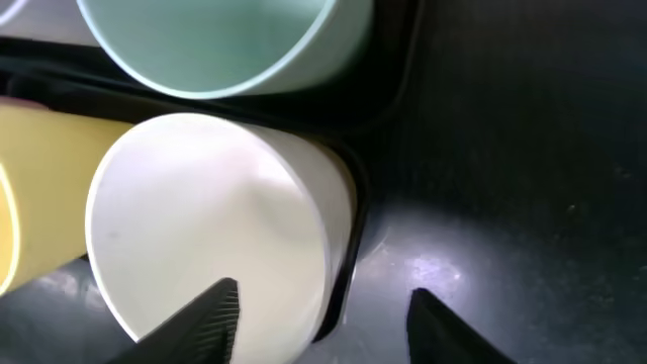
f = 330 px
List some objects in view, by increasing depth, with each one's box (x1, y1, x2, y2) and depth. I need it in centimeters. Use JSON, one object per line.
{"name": "yellow cup", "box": [0, 104, 132, 295], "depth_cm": 11.7}
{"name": "black tray", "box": [0, 0, 425, 134], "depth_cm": 14.3}
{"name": "black tray", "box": [6, 75, 371, 342], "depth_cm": 17.9}

